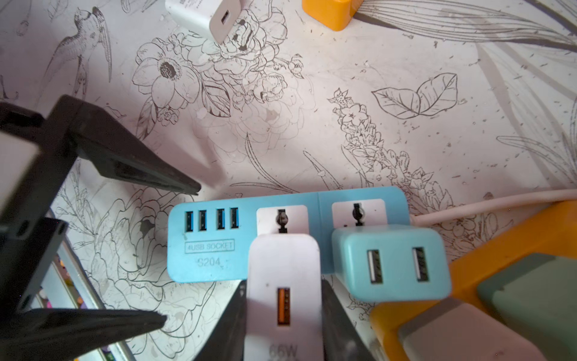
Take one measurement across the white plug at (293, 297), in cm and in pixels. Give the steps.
Physical size ≈ 2.8 cm
Edge pixels: (246, 297), (321, 297)
Size in pixels = 321 - 246 = 75 px
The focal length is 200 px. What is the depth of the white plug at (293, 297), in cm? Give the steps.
Depth = focal length * physical size / size in pixels = 200 * 2.8 / 75 = 7.5 cm
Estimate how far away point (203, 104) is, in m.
0.20
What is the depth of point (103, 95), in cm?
23.0
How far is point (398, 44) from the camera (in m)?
0.18
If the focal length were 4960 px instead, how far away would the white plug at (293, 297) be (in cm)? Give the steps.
Depth = focal length * physical size / size in pixels = 4960 * 2.8 / 75 = 185.2 cm
